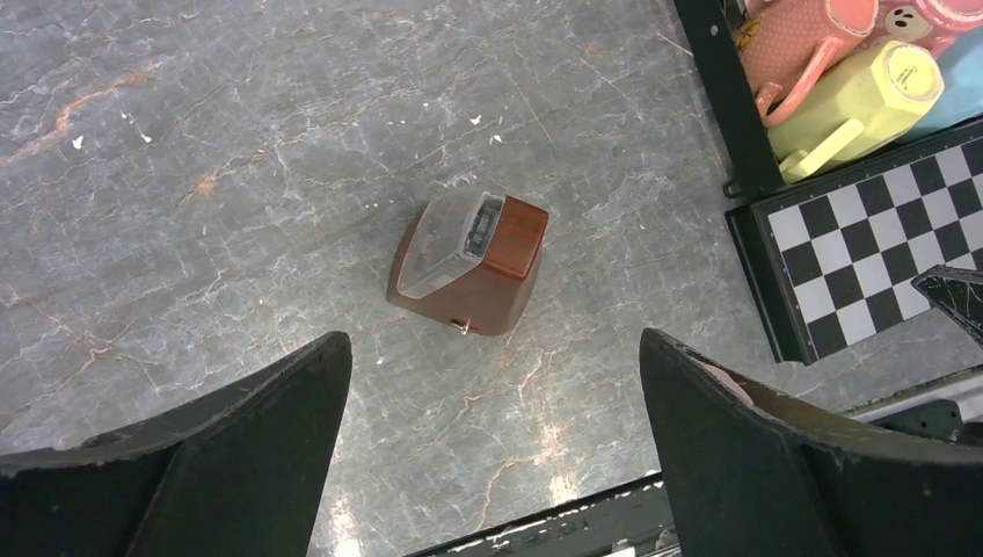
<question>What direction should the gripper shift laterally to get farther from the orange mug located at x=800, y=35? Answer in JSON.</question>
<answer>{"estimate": "left"}</answer>
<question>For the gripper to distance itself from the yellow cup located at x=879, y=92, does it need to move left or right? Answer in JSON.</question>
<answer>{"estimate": "left"}</answer>
